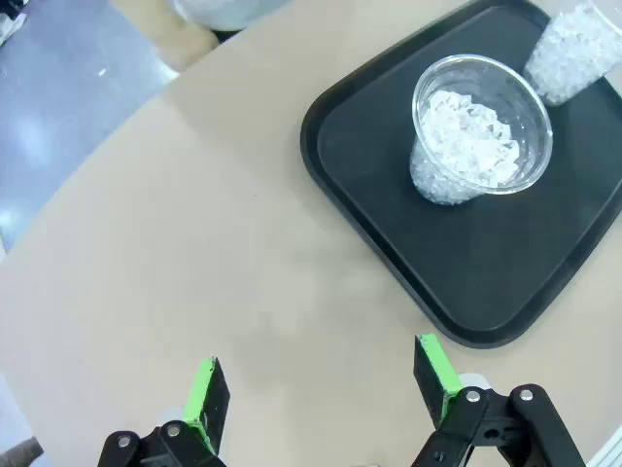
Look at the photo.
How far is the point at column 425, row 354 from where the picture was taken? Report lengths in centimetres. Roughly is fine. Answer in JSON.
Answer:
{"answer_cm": 12}
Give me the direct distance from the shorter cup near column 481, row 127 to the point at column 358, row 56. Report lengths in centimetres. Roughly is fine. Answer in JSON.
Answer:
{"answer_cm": 16}
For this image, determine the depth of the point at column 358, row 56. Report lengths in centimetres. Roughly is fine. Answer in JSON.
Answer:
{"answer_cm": 30}
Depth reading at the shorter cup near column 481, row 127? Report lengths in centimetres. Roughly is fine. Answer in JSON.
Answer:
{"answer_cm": 21}
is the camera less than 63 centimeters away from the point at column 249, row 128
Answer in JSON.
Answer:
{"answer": true}
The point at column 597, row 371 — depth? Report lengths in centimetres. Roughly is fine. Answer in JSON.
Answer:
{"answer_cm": 26}
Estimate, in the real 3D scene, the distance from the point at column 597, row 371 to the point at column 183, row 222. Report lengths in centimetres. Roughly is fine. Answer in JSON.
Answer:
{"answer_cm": 43}
